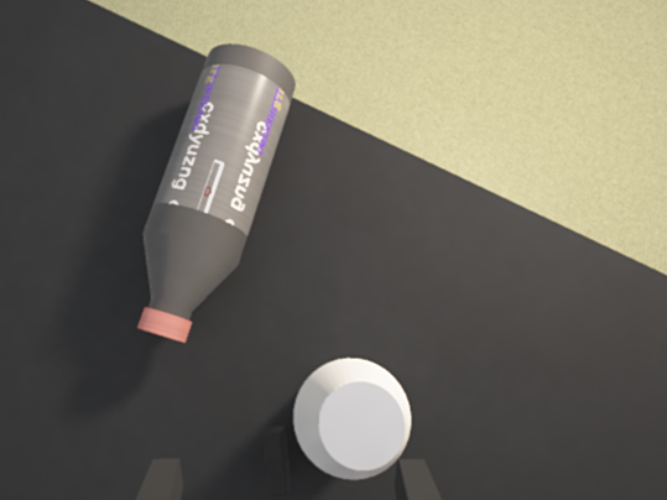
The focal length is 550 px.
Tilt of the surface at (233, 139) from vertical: 70 degrees
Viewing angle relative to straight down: 14 degrees
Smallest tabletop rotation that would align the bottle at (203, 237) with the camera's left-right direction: 75 degrees
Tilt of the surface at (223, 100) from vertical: 86 degrees
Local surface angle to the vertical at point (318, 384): 21 degrees
